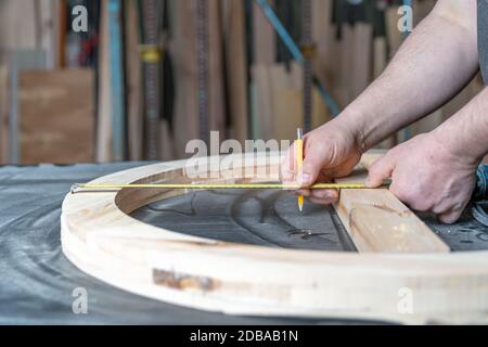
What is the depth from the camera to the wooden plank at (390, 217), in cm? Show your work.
Edges: (340, 190), (449, 251)
Physical span across the line of sight ≈ 18.0 cm
Apparent span = √((449 − 340)² + (251 − 190)²) = 125 px
Focal length ≈ 650 px
Distance from the camera = focal length × physical span / apparent span = 650 × 18.0 / 125 = 93.6 cm
